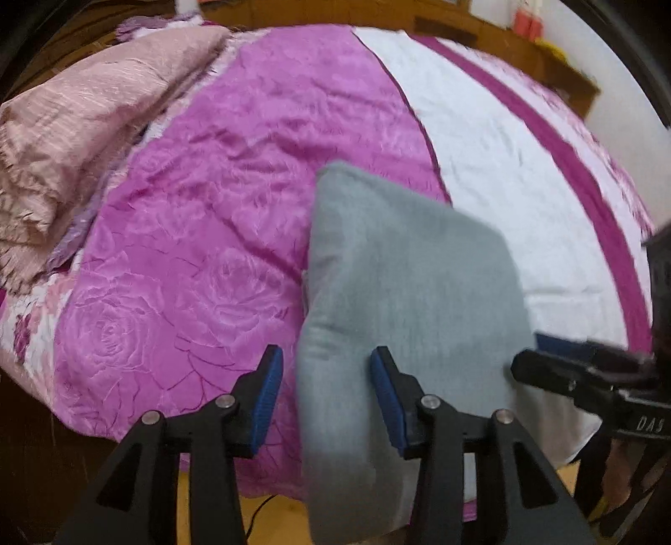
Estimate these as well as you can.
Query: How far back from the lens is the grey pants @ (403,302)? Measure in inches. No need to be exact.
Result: ~5 in.
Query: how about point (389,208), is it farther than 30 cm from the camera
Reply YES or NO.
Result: NO.
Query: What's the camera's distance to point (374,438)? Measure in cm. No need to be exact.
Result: ~10 cm.
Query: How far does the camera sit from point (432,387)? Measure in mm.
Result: ~115 mm.
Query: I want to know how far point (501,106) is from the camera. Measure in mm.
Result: ~360 mm.
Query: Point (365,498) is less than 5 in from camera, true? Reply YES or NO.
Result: YES.
